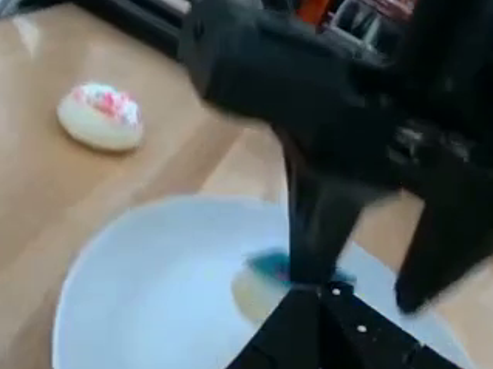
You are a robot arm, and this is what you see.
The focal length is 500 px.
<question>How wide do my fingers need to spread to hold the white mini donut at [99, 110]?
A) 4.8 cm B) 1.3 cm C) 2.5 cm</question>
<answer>A)</answer>
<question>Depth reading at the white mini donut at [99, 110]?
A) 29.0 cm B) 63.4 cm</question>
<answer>A)</answer>
